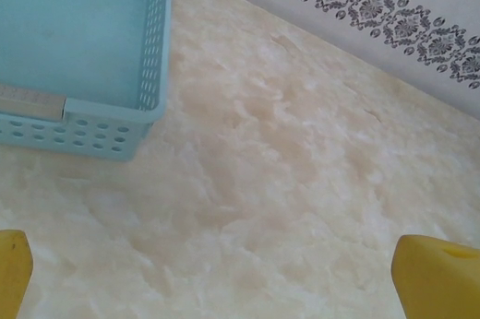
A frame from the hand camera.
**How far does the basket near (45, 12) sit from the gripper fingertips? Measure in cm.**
36.0

